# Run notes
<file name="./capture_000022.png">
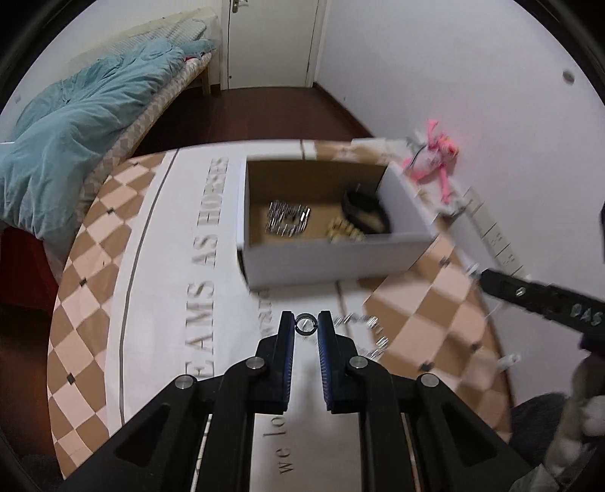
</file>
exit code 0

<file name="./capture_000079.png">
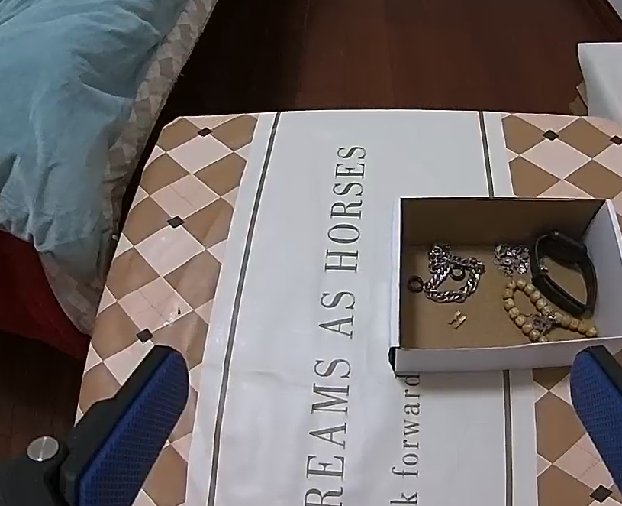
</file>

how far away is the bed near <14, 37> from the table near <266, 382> Approximately 47.1 centimetres.
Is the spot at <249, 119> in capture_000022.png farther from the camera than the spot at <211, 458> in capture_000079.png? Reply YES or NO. YES.
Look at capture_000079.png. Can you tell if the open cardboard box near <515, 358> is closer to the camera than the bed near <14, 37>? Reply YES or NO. YES.
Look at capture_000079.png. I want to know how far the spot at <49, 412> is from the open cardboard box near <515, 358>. Approximately 95.9 centimetres.
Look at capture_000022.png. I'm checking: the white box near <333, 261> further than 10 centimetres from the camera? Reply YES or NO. YES.
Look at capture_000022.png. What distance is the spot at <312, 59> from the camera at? Approximately 167.7 centimetres.
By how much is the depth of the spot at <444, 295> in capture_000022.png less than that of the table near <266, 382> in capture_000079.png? 12.6 centimetres.
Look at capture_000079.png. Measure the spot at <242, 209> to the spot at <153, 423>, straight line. Approximately 37.2 centimetres.
